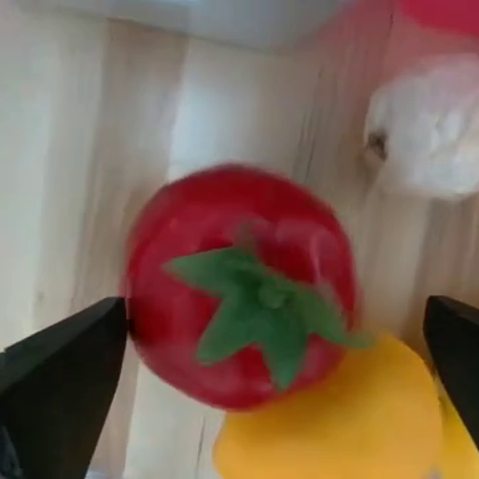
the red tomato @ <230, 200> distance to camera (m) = 0.102
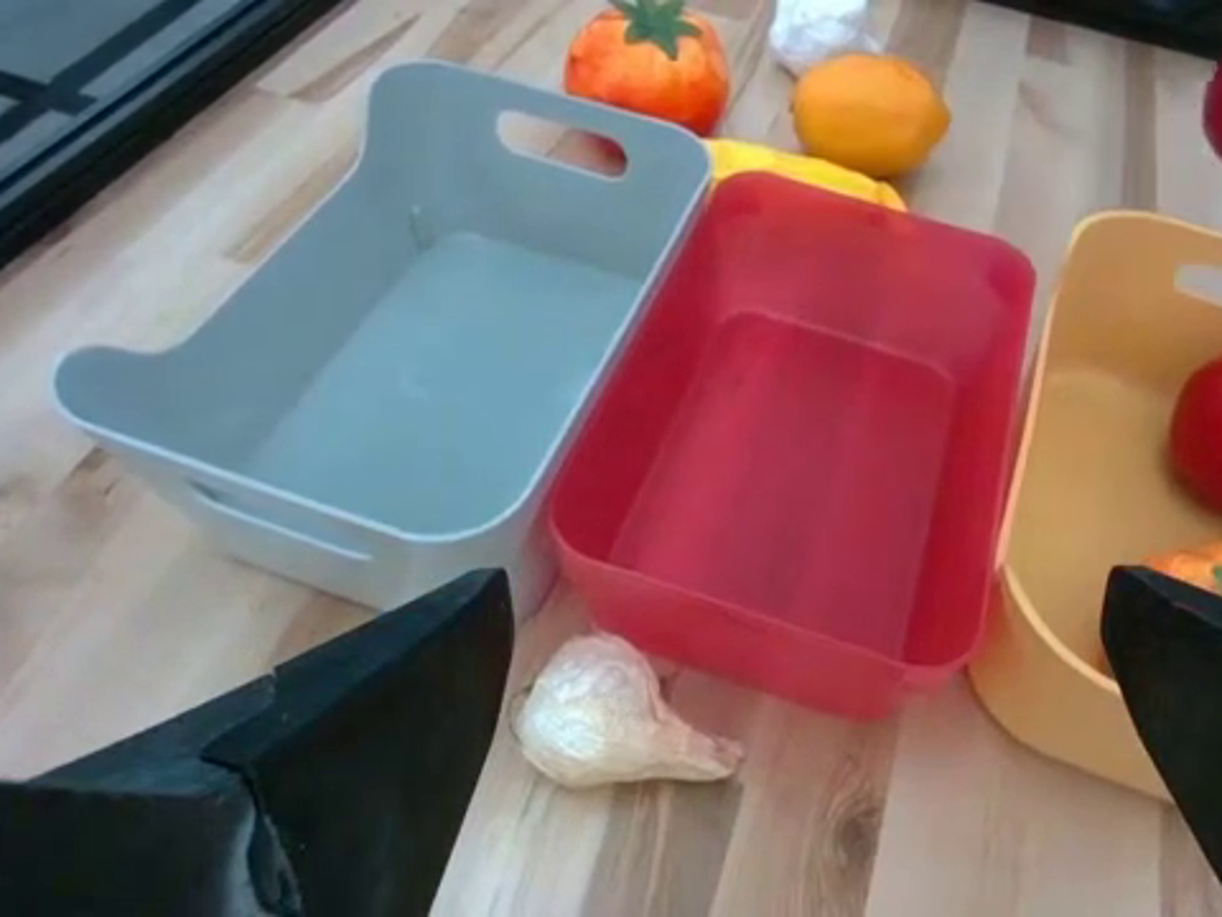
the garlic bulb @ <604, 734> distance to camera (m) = 0.226
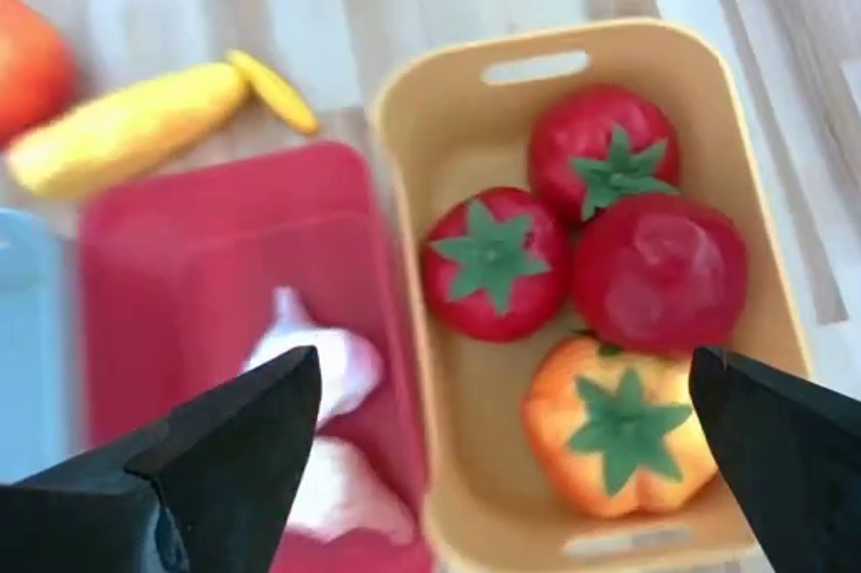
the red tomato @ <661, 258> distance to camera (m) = 0.184
